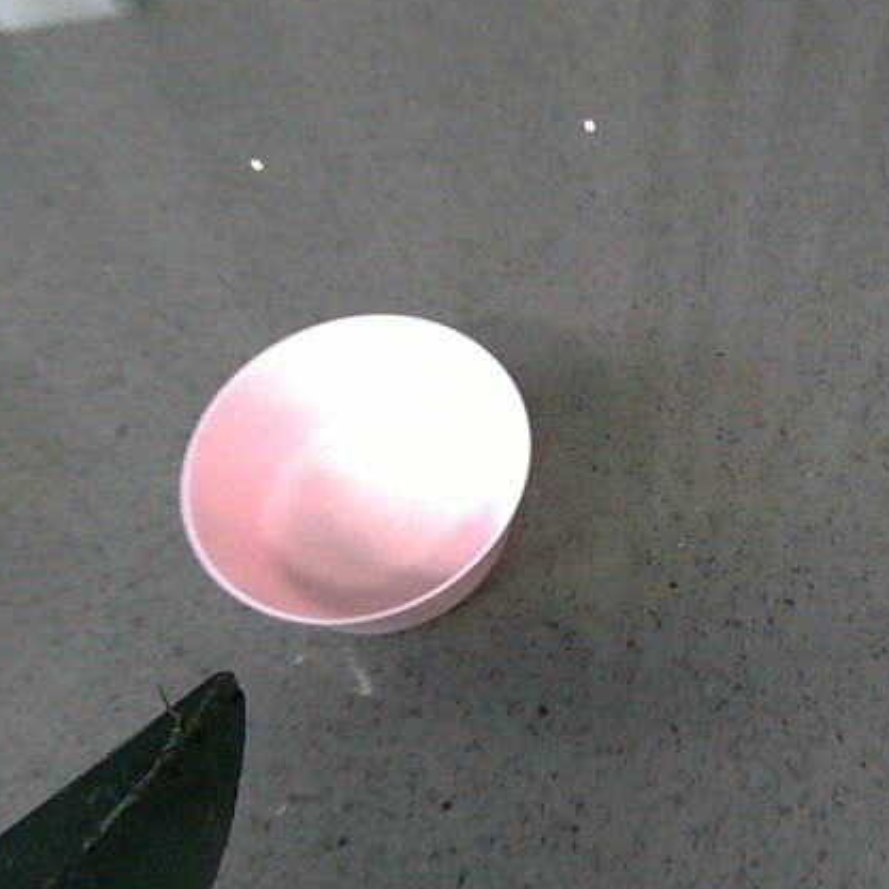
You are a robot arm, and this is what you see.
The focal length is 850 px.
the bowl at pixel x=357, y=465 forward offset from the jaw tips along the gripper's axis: 0.222 m
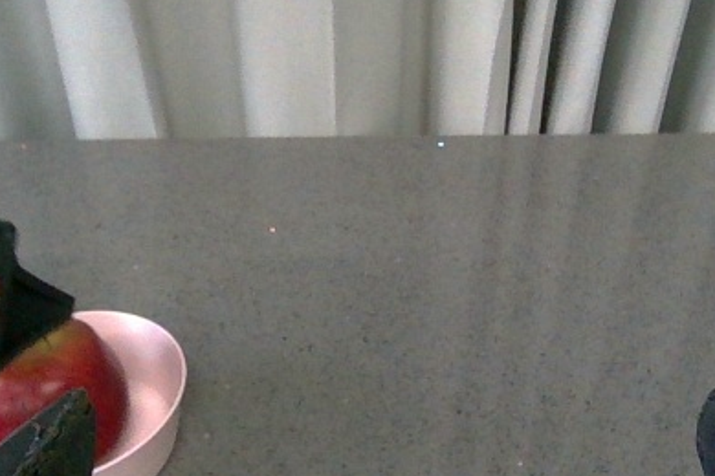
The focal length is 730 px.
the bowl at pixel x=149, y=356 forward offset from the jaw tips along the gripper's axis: 0.253 m
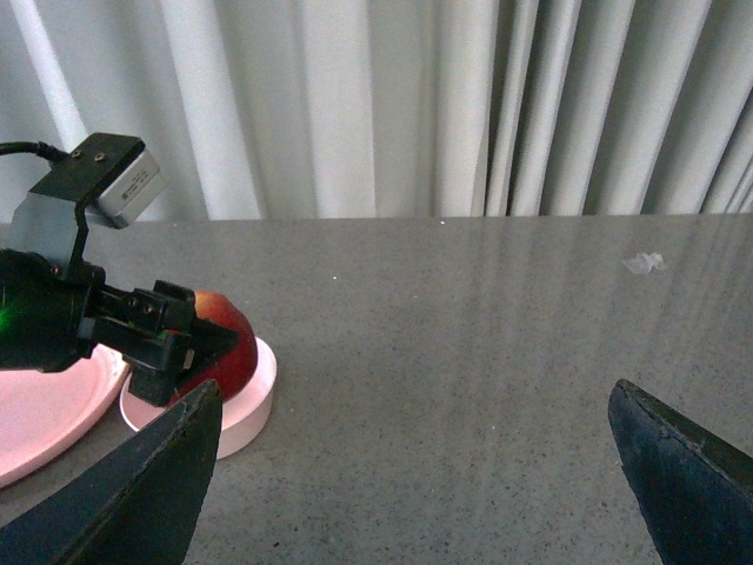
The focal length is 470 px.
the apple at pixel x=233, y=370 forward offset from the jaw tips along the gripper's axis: 0.180 m
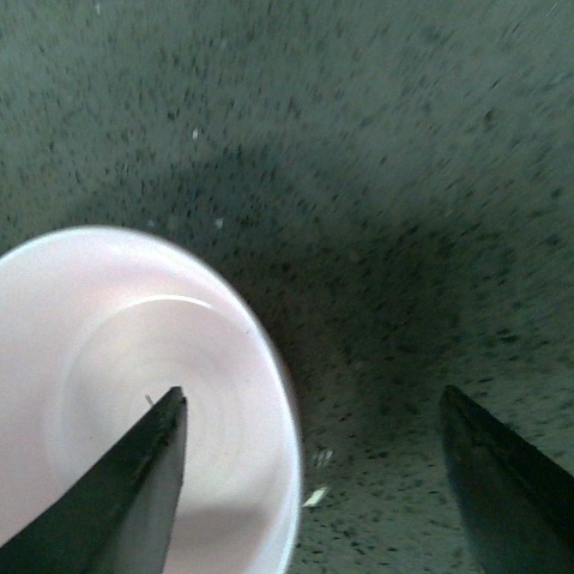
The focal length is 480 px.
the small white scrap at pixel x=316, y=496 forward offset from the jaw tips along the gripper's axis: 0.017 m
